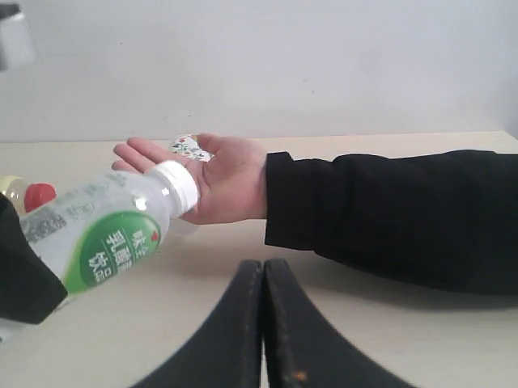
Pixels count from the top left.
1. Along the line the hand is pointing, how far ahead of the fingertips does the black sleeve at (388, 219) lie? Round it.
The black sleeve at (388, 219) is 0.19 metres ahead.
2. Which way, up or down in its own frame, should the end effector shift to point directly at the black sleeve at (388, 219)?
You'd move down.
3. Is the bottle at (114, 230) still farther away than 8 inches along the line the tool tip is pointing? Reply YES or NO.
NO
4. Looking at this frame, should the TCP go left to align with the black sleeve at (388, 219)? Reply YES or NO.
NO
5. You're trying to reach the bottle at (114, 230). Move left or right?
Going by the photo, left.
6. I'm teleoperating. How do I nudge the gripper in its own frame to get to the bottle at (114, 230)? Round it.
Shift 0.08 metres to the left, 0.03 metres down and 0.10 metres forward.
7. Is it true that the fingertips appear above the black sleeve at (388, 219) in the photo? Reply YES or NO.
NO.
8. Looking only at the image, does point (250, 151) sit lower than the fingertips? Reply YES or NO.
NO.
